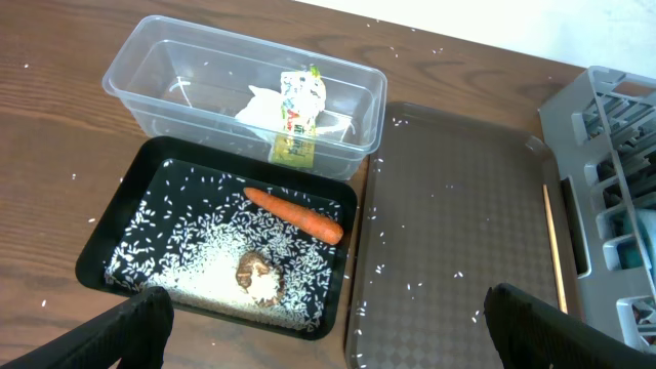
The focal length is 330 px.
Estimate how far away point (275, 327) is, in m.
0.364
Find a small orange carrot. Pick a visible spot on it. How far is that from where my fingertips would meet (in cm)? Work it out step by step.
Where the fingertips would meet: at (327, 302), depth ≈ 9.5 cm
Small orange carrot: at (315, 224), depth ≈ 40.3 cm
Ahead = object depth − fingertip depth = 40.3 − 9.5 = 30.8 cm
Right of the fingertips ≈ -1.8 cm
Down from the fingertips ≈ 1.5 cm
Straight-line distance = √(ahead² + right² + down²) = √(30.8² + (-1.8)² + 1.5²) = 30.9 cm
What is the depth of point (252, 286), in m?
0.364
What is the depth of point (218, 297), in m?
0.372
